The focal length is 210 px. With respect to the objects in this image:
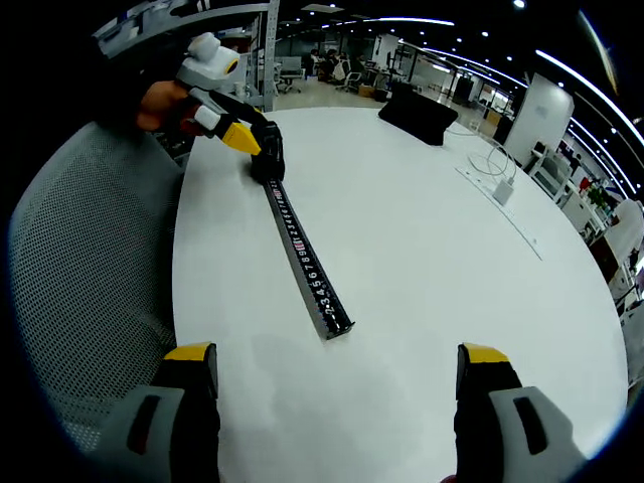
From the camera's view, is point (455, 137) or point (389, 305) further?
point (455, 137)

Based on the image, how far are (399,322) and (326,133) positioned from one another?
0.446 m

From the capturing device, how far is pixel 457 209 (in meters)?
0.330

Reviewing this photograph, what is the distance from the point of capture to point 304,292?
20.4 centimetres

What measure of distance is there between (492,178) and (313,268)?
1.919ft

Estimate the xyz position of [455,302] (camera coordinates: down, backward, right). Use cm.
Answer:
(6.6, -21.6, 14.7)

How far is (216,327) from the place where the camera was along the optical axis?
17.3 cm

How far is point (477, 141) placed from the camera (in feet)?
2.298

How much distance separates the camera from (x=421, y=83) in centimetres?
388.8

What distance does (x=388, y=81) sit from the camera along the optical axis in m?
3.572

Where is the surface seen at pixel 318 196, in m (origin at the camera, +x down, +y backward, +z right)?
(-0.072, -0.302, -0.017)

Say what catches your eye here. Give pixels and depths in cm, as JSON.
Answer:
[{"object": "blade", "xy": [307, 262], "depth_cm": 21.7}]

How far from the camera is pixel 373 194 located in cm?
32.2

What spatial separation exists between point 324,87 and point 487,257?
525.3cm

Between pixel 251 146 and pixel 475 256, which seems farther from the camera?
pixel 475 256

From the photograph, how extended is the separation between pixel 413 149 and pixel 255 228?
43.0cm

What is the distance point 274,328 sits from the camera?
7.16 inches

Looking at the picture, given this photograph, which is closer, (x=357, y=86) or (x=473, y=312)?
(x=473, y=312)
